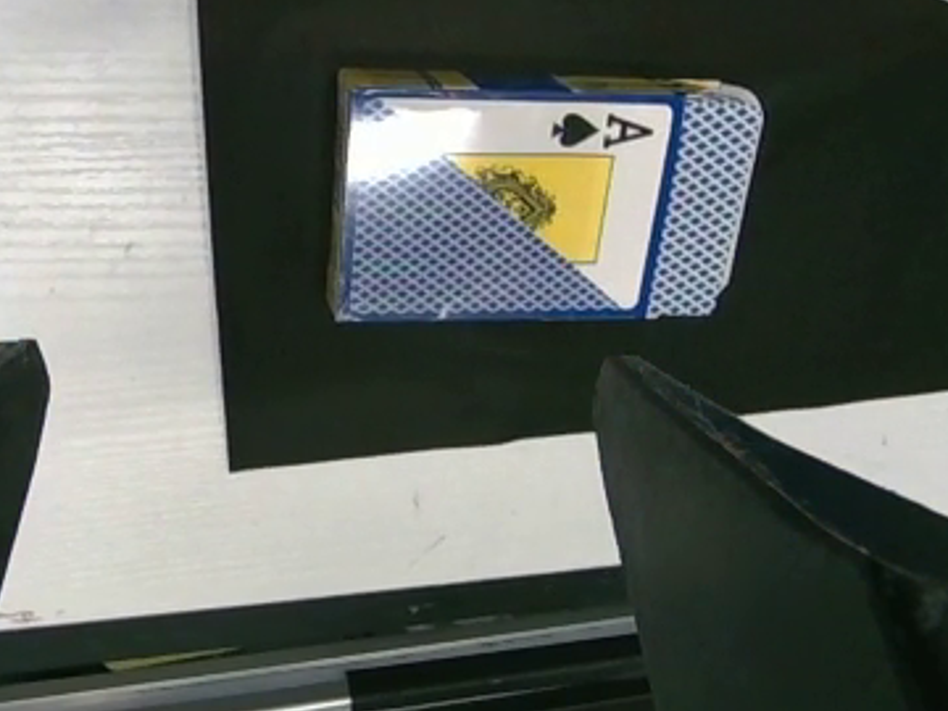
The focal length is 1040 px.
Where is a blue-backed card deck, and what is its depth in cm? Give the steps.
Location: (546, 196)
Edges: (335, 196), (746, 196)
Size in the image = 746 - 335 = 411 px
Actual size ~ 11.5 cm
Depth = focal length * actual size / size in the image = 1040 * 11.5 / 411 = 29.1 cm
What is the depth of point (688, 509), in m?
0.111
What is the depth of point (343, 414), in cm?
31.7
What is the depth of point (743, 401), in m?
0.341
